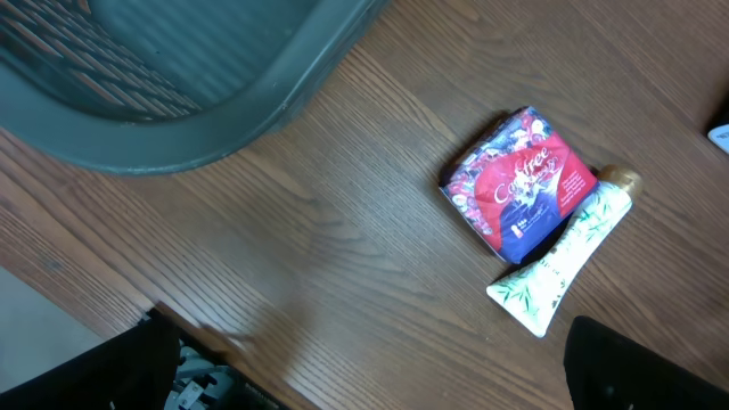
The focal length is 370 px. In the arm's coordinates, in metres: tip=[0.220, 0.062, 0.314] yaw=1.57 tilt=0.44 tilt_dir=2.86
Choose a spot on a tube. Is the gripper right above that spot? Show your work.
Tube: pixel (530, 292)
Spot straight below the gripper: (327, 226)
Error right in the image ≈ 0.219 m
Error up in the image ≈ -0.067 m
Image right, in the arm's axes = (cos(yaw), sin(yaw)) = (cos(1.57), sin(1.57)) = (0.001, 1.000)
Image up, in the arm's axes = (-sin(yaw), cos(yaw)) = (-1.000, 0.001)
Move = error right × image right + error up × image up = 0.219 × (0.001, 1.000) + (-0.067) × (-1.000, 0.001) = (0.067, 0.219) m
New position = tip + move = (0.220, 0.062) + (0.067, 0.219) = (0.287, 0.281) m
Length of the move = √(0.067² + 0.219²) = 0.229 m
Lined up (within 0.02 m)? 0.229 ≥ 0.02, so no
